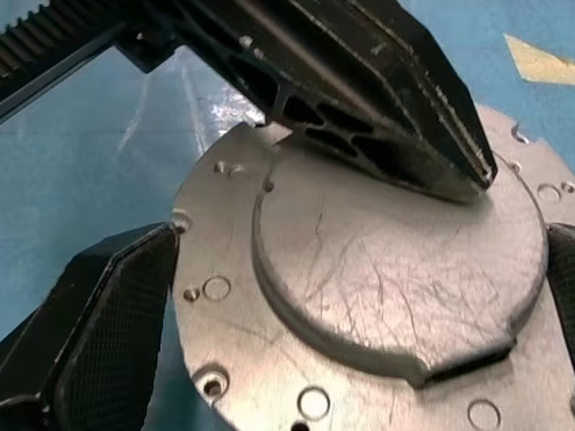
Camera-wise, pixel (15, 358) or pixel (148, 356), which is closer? Pixel (15, 358).
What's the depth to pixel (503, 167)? About 10.8 centimeters.
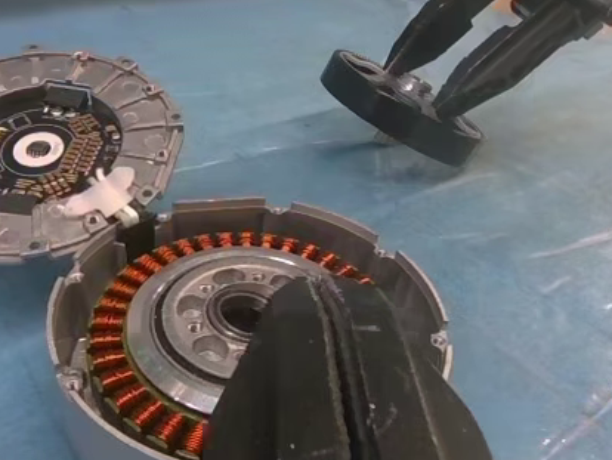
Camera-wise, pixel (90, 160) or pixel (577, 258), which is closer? Pixel (90, 160).
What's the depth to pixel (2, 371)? About 15.5 centimeters.
